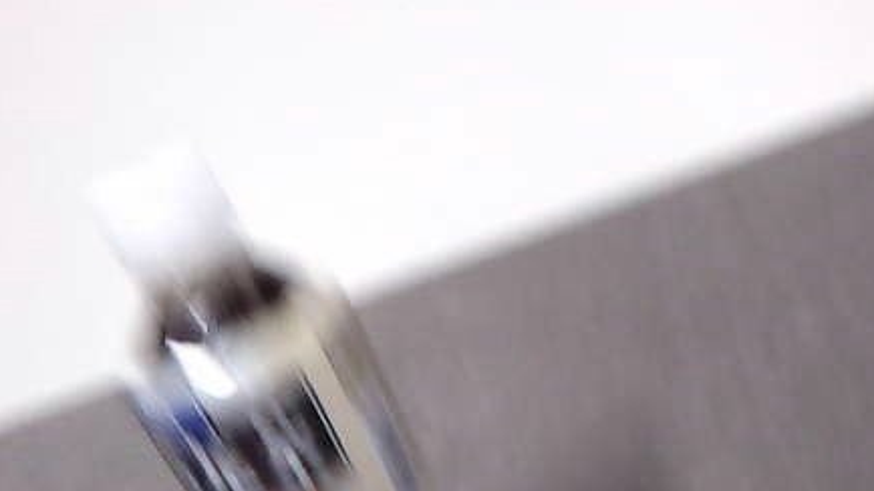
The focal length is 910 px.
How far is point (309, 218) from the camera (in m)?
0.698
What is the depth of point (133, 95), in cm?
65.0
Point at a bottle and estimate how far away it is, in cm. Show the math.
Pixel: (258, 393)
Edges: (172, 466), (365, 338)
Size in the image = sqrt((365 - 172)**2 + (466 - 338)**2) = 232 px
True size ~ 5.9 cm
Distance from the camera = focal length * true size / size in the image = 910 * 5.9 / 232 = 23.1 cm
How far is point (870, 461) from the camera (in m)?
0.360
